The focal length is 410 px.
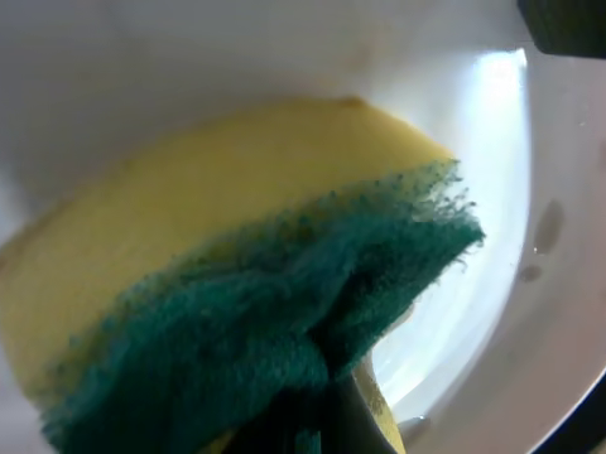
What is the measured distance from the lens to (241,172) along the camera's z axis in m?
0.07

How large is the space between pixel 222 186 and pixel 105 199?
2.1 cm

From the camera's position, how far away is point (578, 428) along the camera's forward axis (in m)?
0.18

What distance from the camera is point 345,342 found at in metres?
0.07

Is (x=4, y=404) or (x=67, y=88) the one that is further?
(x=4, y=404)

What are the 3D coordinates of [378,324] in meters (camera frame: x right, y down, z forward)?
(0.014, 0.018, 0.075)

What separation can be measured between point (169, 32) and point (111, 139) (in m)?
0.02

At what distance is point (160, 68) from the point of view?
6.4 cm

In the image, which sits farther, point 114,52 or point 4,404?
point 4,404

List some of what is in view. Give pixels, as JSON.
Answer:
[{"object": "sponge", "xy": [225, 290]}]

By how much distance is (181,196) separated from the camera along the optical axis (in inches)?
2.62

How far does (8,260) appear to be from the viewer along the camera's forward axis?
7.1 cm

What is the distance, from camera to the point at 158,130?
0.229ft

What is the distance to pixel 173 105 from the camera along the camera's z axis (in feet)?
0.22

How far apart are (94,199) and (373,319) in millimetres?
54

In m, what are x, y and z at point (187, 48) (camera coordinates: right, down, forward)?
(-0.018, -0.028, 0.064)

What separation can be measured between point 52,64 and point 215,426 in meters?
0.06
